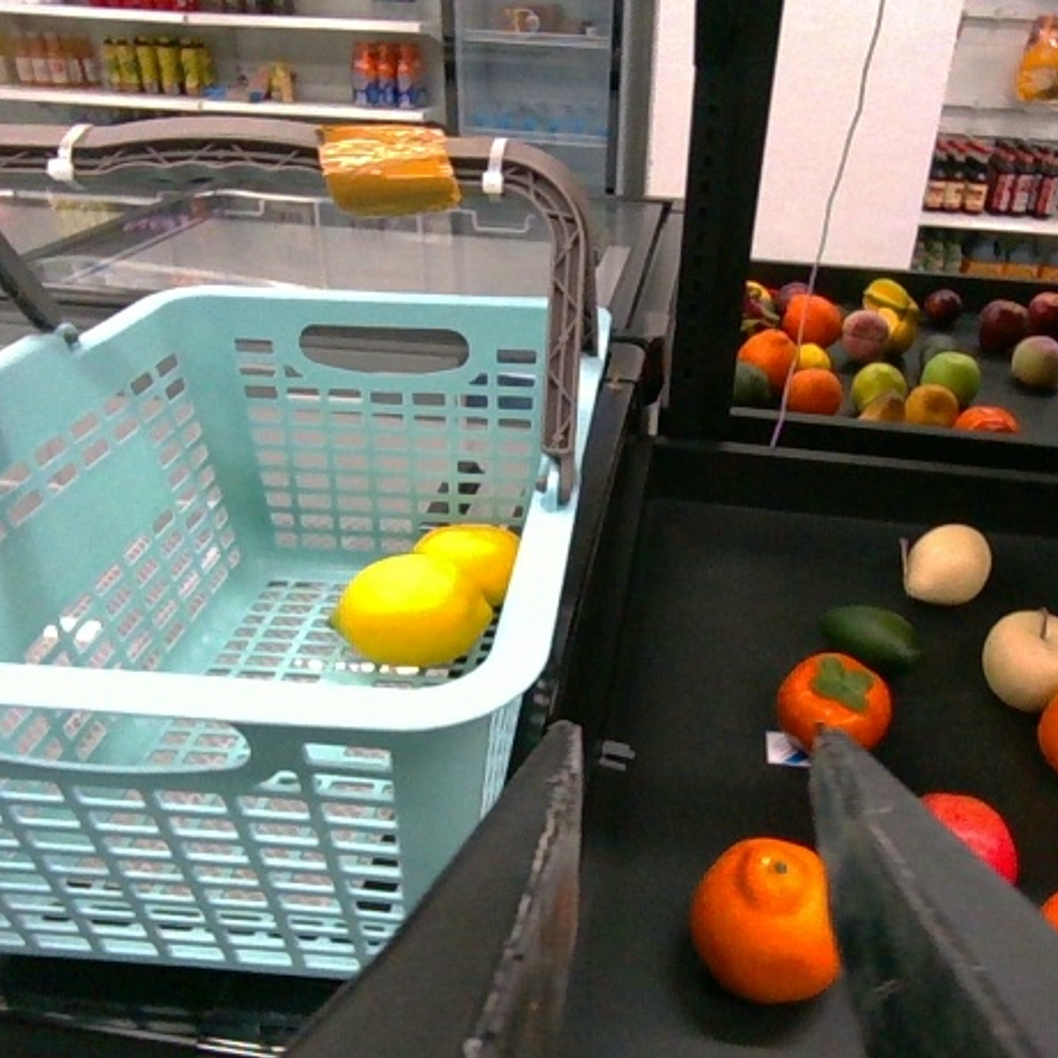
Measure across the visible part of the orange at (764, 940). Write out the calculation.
Actual size ≈ 9.1 cm
Opposite edges: (747, 838), (775, 1003)
Apparent size = √((775 - 747)² + (1003 - 838)²) = 167 px
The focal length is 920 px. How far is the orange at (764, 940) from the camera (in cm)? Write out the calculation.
Distance = focal length · actual size / apparent size = 920 · 9.1 / 167 = 50.1 cm
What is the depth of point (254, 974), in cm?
37.7
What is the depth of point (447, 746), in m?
0.258
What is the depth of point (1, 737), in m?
0.392
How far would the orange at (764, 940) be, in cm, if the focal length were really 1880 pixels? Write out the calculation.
Distance = focal length · actual size / apparent size = 1880 · 9.1 / 167 = 102.4 cm
